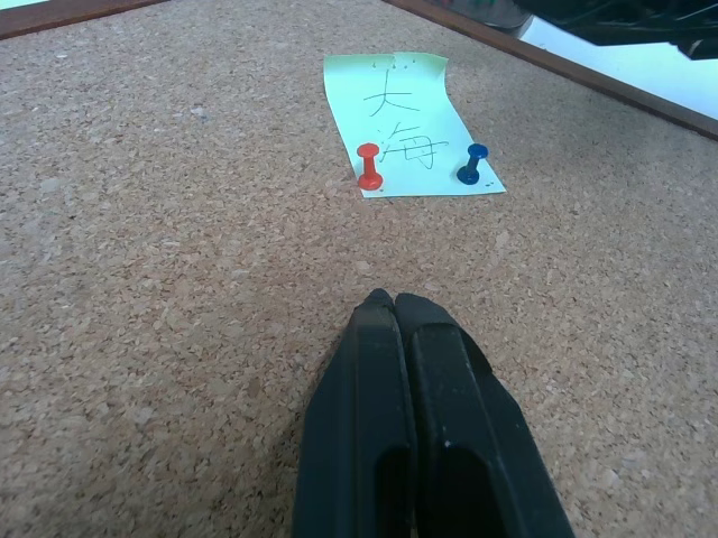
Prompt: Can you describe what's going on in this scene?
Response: A closed gripper points across a corkboard surface towards a paper note with handwriting on it. Two pushpins stand near the note's closest edge. The board has a brown frame, and a dark object shows at the top right.

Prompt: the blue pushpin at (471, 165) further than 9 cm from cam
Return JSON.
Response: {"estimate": true}

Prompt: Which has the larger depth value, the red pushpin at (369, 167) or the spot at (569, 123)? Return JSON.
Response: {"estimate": "spot at (569, 123)"}

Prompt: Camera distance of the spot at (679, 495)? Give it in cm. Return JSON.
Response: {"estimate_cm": 9}

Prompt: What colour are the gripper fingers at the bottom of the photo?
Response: Black or very dark grey

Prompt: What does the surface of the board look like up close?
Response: It has a speckled, grainy cork texture made of light and dark flecks.

